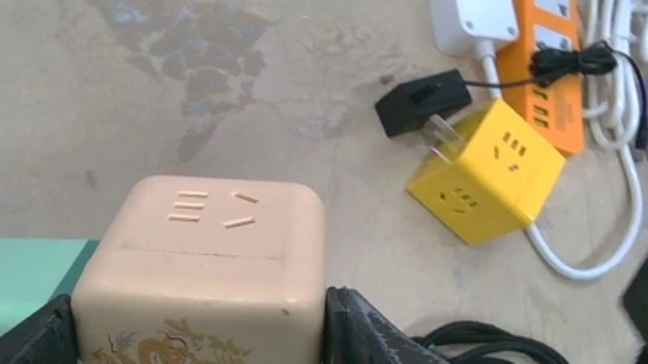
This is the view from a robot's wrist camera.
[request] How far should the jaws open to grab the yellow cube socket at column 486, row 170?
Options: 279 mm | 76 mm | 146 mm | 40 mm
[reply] 76 mm
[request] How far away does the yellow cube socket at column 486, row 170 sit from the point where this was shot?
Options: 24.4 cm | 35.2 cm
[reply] 35.2 cm
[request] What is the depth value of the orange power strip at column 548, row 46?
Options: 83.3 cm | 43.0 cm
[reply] 43.0 cm
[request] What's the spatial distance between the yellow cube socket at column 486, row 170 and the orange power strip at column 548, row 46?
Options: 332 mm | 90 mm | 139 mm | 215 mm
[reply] 139 mm
